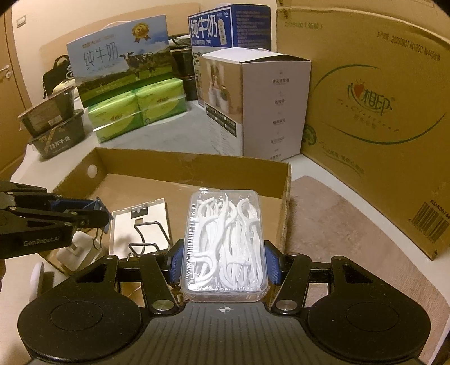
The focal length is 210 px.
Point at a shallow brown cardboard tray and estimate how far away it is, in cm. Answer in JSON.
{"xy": [128, 178], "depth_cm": 35.3}
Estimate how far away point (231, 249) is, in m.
0.123
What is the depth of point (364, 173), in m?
0.270
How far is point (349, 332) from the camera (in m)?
0.040
